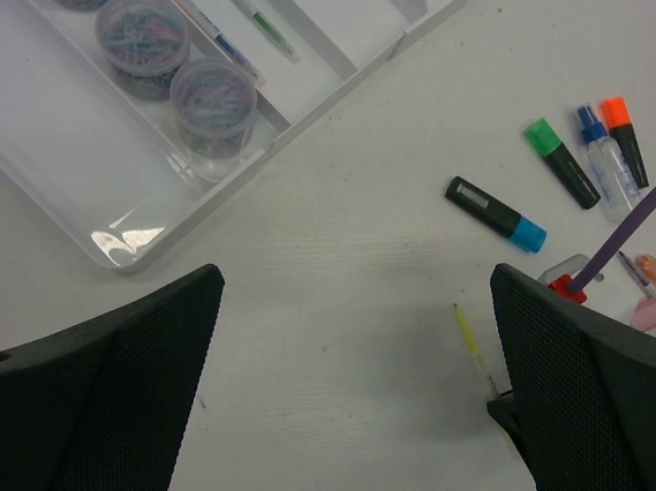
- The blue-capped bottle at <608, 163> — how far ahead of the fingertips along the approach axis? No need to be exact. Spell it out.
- Twenty-seven centimetres.
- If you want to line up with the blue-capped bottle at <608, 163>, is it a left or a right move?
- Right.
